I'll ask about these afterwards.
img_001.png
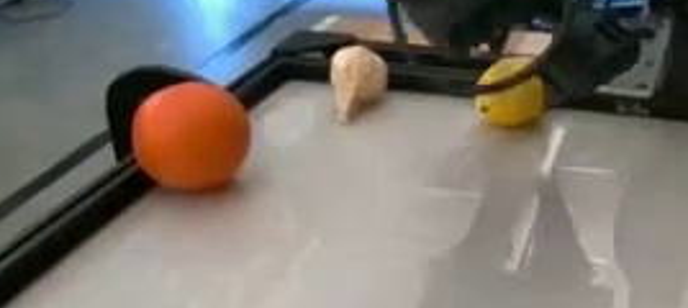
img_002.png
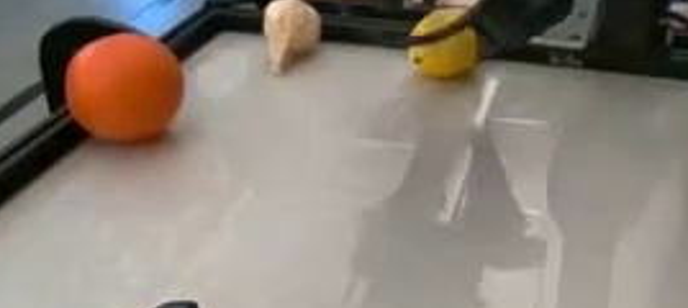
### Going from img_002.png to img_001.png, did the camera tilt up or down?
up

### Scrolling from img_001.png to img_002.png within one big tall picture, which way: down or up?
down

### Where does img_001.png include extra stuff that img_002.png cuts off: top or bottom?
top

